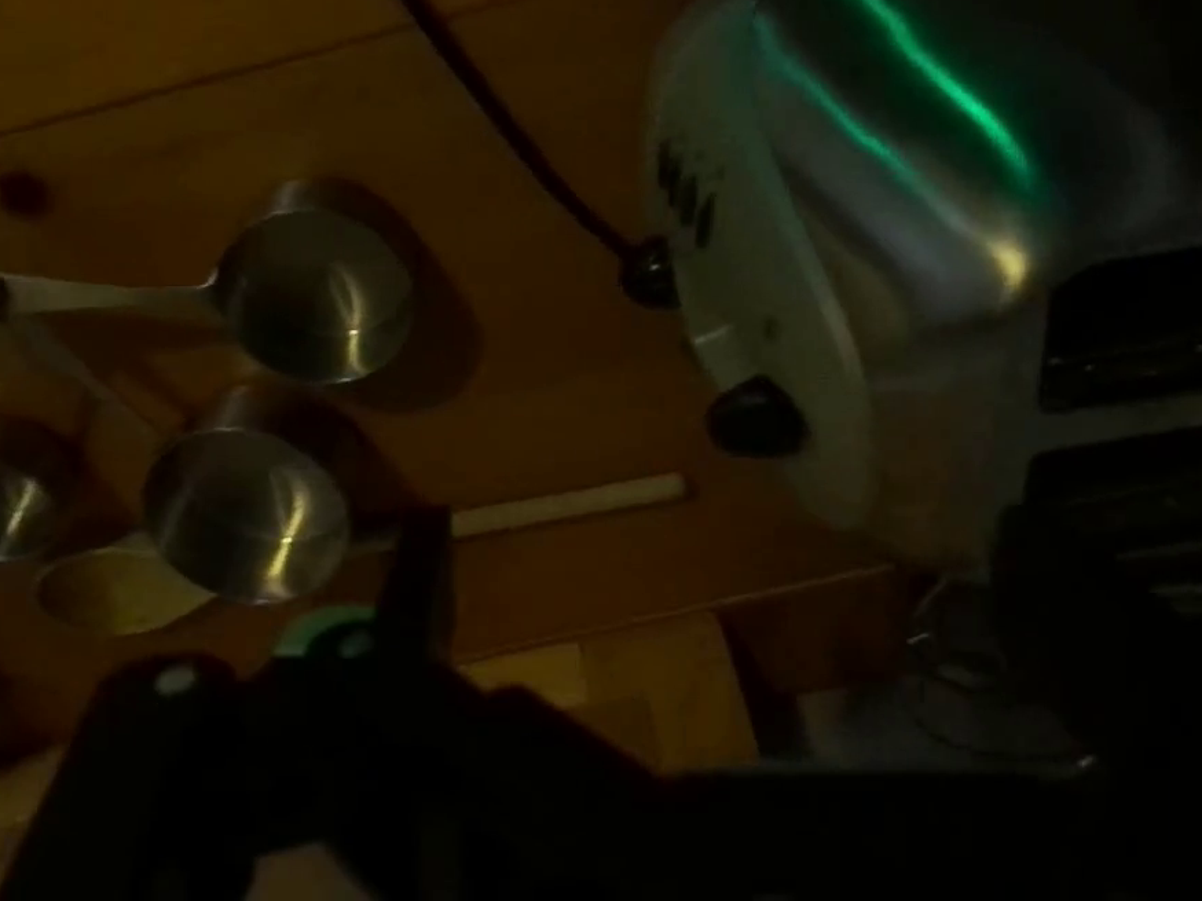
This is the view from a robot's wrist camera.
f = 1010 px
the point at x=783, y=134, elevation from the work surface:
10.6 centimeters
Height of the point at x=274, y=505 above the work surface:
2.9 centimeters
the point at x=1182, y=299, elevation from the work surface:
15.5 centimeters
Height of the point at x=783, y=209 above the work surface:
12.8 centimeters
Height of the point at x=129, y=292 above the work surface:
1.7 centimeters
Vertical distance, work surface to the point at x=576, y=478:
0.0 centimeters
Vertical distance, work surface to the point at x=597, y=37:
0.0 centimeters
